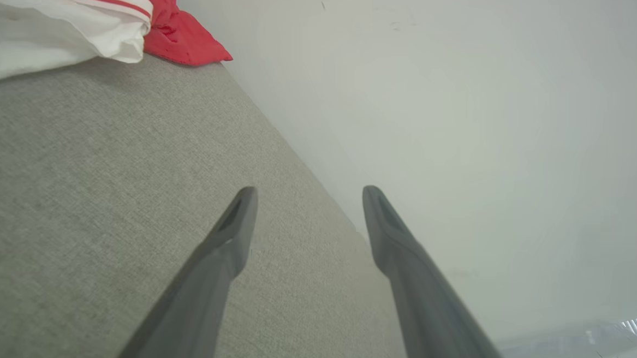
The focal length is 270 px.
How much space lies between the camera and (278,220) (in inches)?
12.37

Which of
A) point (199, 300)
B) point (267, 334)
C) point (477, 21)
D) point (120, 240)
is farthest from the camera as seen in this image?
point (477, 21)

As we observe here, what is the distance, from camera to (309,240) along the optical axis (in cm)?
35.0

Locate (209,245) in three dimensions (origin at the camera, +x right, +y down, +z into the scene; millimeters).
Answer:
(-32, 19, 77)

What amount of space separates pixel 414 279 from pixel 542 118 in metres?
0.70

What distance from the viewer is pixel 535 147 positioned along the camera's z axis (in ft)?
1.96

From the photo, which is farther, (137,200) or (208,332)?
(137,200)

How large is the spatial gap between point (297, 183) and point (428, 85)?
36.0 centimetres

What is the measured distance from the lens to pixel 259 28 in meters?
0.52

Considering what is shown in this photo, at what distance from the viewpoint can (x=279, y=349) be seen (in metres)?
0.23

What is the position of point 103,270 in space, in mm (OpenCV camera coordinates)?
(-128, 55, 155)

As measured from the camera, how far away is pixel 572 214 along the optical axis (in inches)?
26.92

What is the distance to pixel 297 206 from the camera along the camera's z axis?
36.6cm

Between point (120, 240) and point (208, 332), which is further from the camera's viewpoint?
point (120, 240)

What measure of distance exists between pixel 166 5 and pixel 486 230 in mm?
846

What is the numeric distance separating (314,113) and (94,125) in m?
0.46

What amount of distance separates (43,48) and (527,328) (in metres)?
1.40

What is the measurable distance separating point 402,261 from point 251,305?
196 mm

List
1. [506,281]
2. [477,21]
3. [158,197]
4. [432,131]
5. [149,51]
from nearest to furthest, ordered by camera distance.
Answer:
[158,197]
[149,51]
[477,21]
[432,131]
[506,281]

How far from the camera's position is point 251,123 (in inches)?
14.87

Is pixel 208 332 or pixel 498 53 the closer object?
pixel 208 332

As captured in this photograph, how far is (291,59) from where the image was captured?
0.55 metres

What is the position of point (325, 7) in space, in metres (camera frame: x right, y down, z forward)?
(0.012, -0.322, 0.493)
